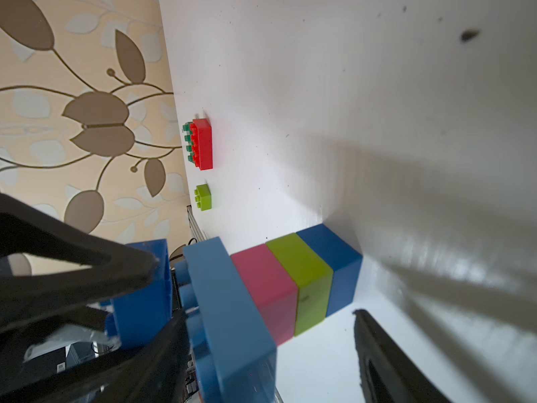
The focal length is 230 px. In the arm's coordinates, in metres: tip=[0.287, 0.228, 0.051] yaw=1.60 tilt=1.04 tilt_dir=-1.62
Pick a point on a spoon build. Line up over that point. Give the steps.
Spoon build: pixel (265, 286)
Where the gripper would land: (276, 322)
Gap right in the picture ~ 0.000 m
Gap up in the picture ~ 0.020 m
Picture right, in the arm's axes = (cos(yaw), sin(yaw)) = (cos(1.60), sin(1.60)) = (-0.029, 1.000)
Picture up, in the arm's axes = (-sin(yaw), cos(yaw)) = (-1.000, -0.029)
Move = gap right * picture right + gap up * picture up = 0.000 * (-0.029, 1.000) + 0.020 * (-1.000, -0.029) = (-0.020, -0.001) m
Goal = tip + move = (0.287, 0.228) + (-0.020, -0.001) = (0.267, 0.227) m
Distance to move = sqrt((-0.020)**2 + (-0.001)**2) = 0.02002 m
Lined up to begin with (within 0.02 m)? 0.02002 >= 0.02, so no
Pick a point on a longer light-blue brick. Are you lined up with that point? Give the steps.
Longer light-blue brick: pixel (230, 314)
Where the gripper would land: (276, 322)
Gap right in the picture ~ 0.006 m, after correcting for the viewing angle (in raw pixels, the point is left of the landing spot)
Gap up in the picture ~ 0.022 m
Picture right, in the arm's axes = (cos(yaw), sin(yaw)) = (cos(1.60), sin(1.60)) = (-0.029, 1.000)
Picture up, in the arm's axes = (-sin(yaw), cos(yaw)) = (-1.000, -0.029)
Move = gap right * picture right + gap up * picture up = 0.006 * (-0.029, 1.000) + 0.022 * (-1.000, -0.029) = (-0.022, 0.005) m
Goal = tip + move = (0.287, 0.228) + (-0.022, 0.005) = (0.265, 0.233) m
Distance to move = sqrt((-0.022)**2 + 0.005**2) = 0.023 m
Lined up (within 0.02 m)? 0.023 >= 0.02, so no
